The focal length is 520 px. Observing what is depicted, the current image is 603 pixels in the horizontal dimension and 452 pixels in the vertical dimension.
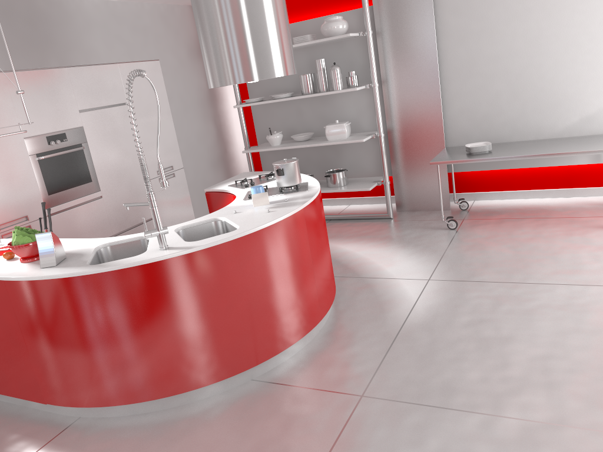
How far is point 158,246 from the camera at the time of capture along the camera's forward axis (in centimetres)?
284

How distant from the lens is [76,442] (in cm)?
274

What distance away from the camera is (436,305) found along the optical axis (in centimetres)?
356

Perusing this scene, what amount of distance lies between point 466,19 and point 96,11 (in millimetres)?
3483

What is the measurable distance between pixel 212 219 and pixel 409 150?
9.88ft

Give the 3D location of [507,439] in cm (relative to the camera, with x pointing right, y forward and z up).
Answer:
(89, 226, -93)

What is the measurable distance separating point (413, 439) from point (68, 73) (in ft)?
13.3

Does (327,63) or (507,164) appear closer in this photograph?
(507,164)

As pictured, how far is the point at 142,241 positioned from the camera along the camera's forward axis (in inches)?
123

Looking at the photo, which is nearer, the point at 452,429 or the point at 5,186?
the point at 452,429

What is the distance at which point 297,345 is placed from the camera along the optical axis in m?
3.26

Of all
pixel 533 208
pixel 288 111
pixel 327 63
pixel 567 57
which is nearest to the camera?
pixel 567 57

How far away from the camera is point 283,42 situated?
11.6 feet

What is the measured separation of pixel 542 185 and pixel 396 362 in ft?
11.2

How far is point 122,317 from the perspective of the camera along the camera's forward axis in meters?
2.69

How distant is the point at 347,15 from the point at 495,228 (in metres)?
2.68

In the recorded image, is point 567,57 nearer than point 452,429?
No

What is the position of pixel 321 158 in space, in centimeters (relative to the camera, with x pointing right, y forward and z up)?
(24, 617, 80)

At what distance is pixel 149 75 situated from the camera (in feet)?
17.7

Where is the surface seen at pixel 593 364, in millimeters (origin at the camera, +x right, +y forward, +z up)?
(1489, 2664, -708)

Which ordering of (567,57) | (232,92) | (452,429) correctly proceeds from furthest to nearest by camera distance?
(232,92) > (567,57) > (452,429)

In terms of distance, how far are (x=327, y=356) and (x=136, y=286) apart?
1215 mm

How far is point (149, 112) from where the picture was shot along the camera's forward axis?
540 centimetres
